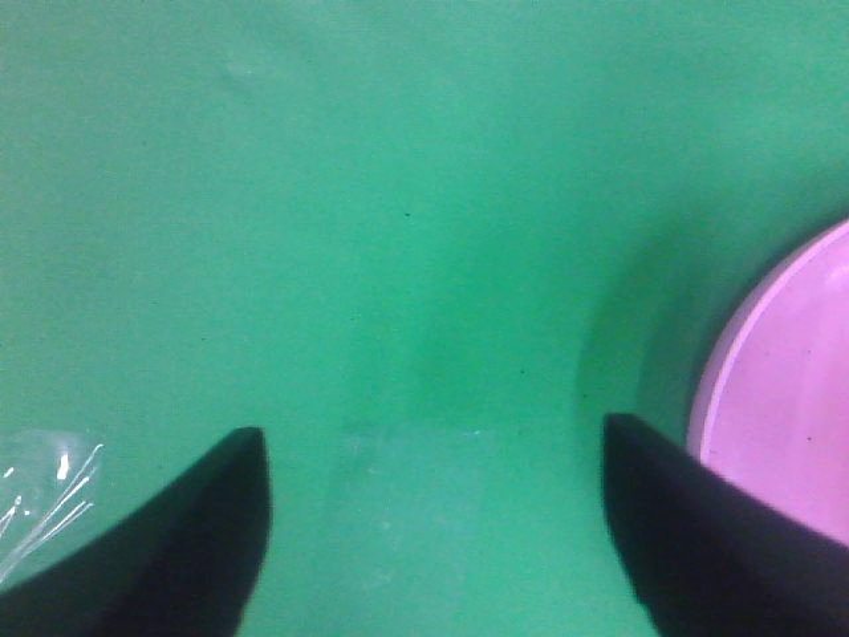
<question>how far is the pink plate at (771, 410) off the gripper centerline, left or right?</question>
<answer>13.2 cm right</answer>
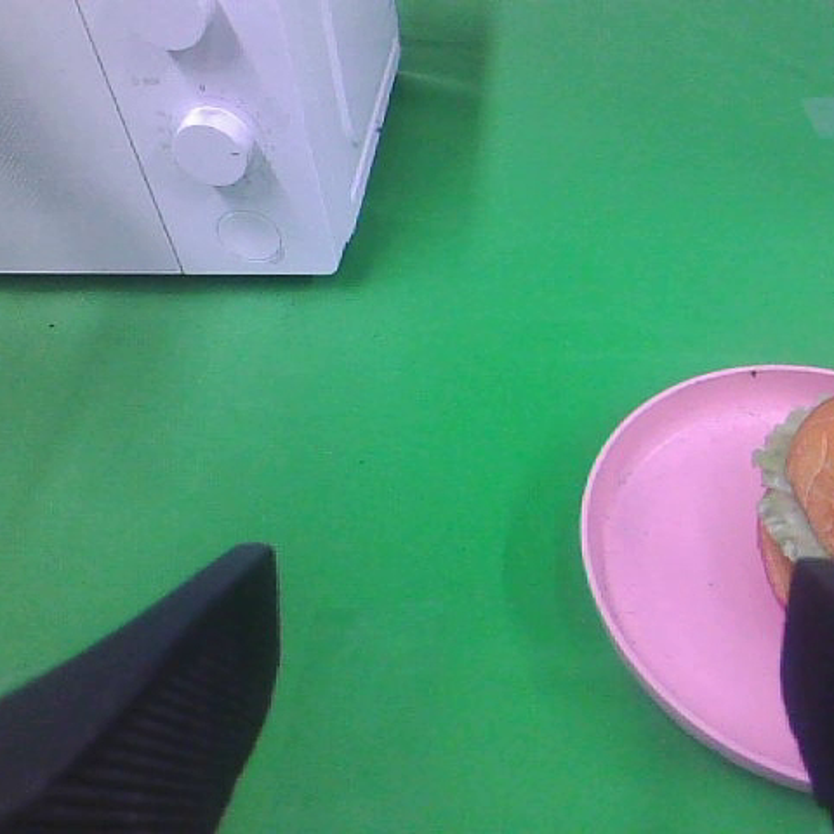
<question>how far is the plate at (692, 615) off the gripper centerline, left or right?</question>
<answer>7.1 cm right</answer>
